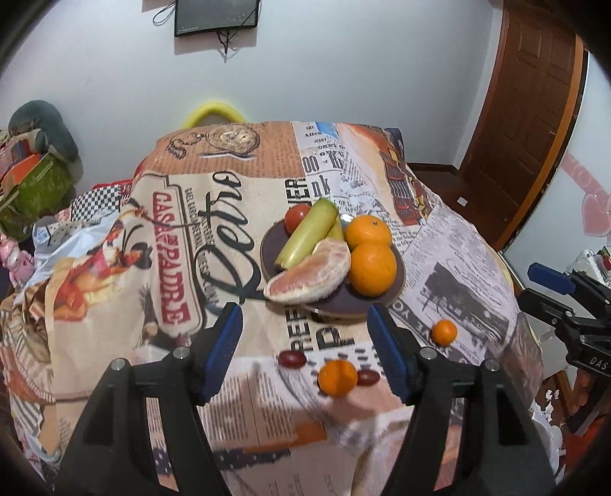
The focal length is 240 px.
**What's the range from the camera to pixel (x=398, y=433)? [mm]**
162 mm

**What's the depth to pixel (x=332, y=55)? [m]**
0.975 m

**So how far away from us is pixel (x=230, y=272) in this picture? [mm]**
284 mm

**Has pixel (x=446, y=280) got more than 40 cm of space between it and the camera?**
no

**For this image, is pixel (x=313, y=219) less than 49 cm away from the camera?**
yes

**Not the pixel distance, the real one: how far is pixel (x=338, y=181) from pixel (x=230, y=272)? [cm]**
27.7 cm

